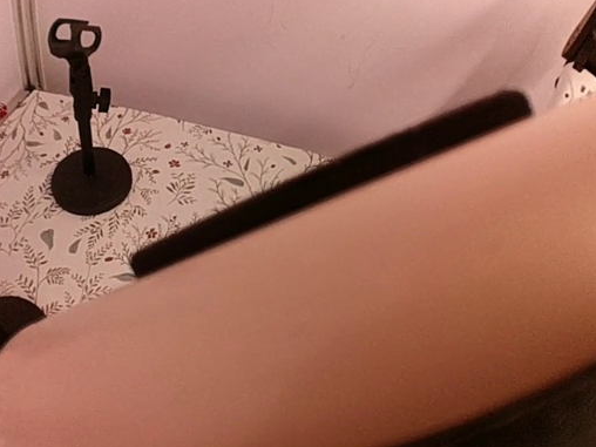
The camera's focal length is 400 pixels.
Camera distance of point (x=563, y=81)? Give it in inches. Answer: 15.8 inches
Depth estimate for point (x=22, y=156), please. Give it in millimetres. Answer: 489 millimetres
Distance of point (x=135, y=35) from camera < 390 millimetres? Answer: No
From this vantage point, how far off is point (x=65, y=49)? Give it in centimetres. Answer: 31.8 centimetres
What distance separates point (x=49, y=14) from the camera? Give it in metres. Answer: 0.526 metres
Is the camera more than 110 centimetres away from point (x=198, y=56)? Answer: No
